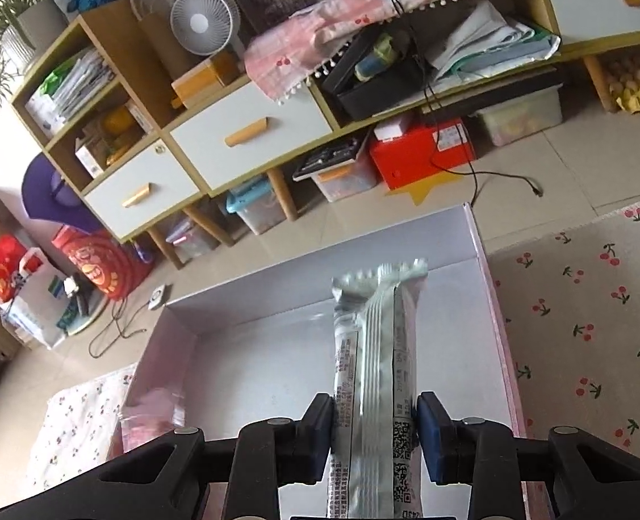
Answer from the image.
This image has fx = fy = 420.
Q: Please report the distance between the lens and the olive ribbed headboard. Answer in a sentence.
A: This image doesn't seem to have an olive ribbed headboard in it.
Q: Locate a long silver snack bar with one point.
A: 373,364
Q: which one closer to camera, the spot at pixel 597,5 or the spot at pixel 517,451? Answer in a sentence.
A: Of the spot at pixel 597,5 and the spot at pixel 517,451, the camera is closer to the spot at pixel 517,451.
